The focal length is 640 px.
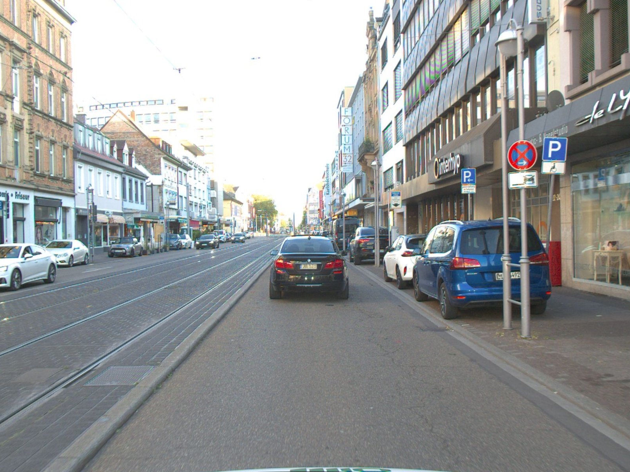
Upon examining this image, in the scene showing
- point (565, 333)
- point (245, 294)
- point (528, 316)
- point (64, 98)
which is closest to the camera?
point (565, 333)

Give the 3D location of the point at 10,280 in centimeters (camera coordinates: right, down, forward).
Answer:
(-908, 127, 1886)

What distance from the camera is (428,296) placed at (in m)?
14.5

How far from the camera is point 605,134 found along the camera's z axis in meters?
12.4

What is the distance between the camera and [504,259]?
35.9ft

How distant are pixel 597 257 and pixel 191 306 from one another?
9792 mm

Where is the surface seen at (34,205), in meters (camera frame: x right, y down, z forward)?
(-17.03, -1.77, 38.30)

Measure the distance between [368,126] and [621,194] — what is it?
46.8 metres

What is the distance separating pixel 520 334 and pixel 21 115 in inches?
1384

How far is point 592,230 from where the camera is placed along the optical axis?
15.8m

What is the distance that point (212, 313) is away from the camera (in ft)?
38.2

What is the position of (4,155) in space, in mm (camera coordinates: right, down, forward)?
(-17151, -4250, 34841)

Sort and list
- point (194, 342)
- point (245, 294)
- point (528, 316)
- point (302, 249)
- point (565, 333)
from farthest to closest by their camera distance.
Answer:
point (245, 294) → point (302, 249) → point (528, 316) → point (565, 333) → point (194, 342)

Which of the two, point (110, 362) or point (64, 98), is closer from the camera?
point (110, 362)

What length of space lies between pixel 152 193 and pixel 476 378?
7235 centimetres

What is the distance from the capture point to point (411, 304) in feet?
46.0

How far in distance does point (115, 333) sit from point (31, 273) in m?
12.0

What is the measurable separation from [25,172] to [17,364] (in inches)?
1298

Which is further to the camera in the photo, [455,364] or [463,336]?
[463,336]

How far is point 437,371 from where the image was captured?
7270mm

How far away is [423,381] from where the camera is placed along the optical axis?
22.4 ft

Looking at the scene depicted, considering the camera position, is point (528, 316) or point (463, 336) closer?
point (463, 336)

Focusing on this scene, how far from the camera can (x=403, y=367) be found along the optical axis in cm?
751
